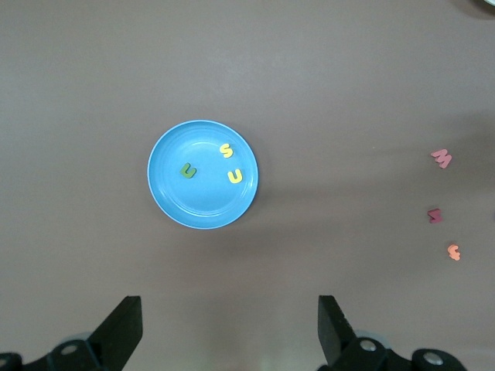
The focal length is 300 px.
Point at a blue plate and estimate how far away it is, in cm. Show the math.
Pixel: (174, 201)
Endpoints: (147, 174), (258, 174)
Apparent size = 258 - 147 = 111 px
Real size ~ 19.9 cm
Distance = focal length * real size / apparent size = 300 * 19.9 / 111 = 53.8 cm
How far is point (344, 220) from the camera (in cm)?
57.2
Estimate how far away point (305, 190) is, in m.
0.560
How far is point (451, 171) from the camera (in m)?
0.547
